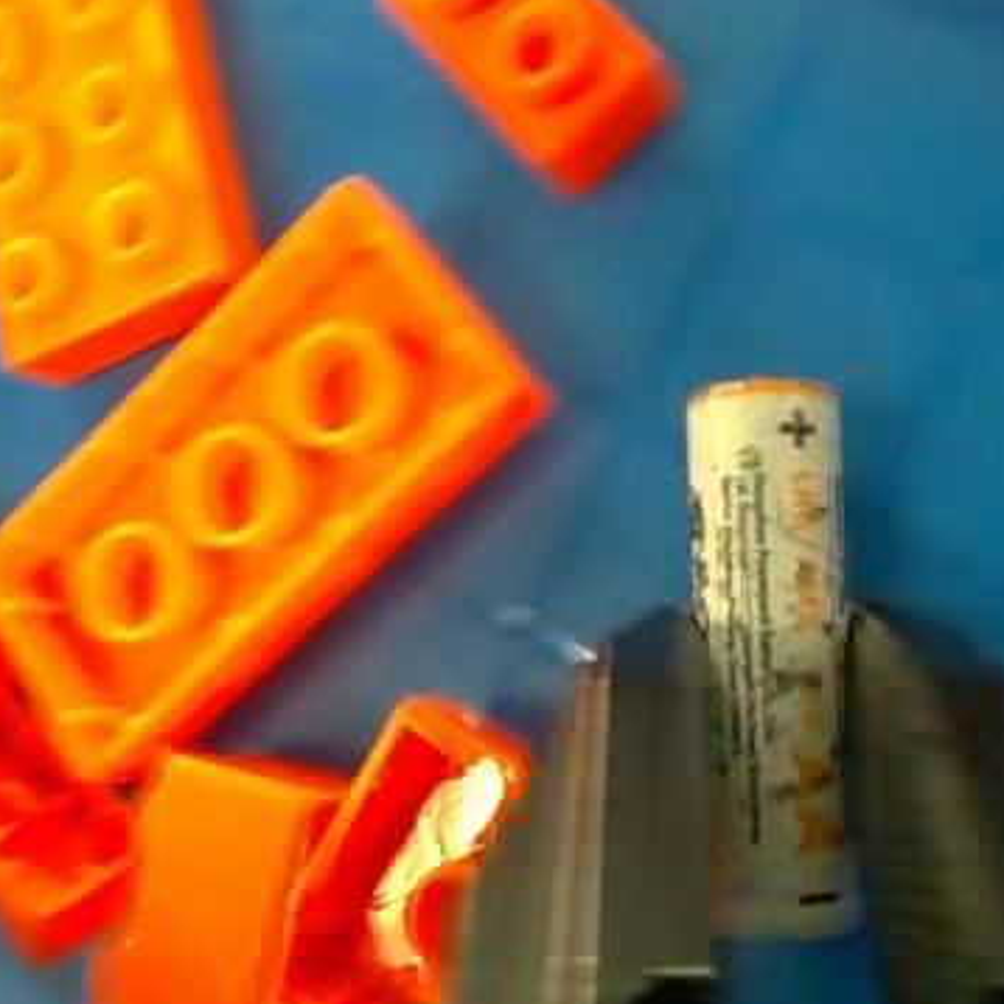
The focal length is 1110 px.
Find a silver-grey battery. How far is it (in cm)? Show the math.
Location: (767, 615)
Edge pixels: (761, 378), (784, 936)
Span in pixels = √((784 - 761)² + (936 - 378)²) = 558 px
True span ≈ 4.8 cm
Depth = focal length · true span / span in pixels = 1110 · 4.8 / 558 = 9.5 cm
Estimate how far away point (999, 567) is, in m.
0.11
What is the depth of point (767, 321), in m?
0.12
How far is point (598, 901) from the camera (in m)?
0.06
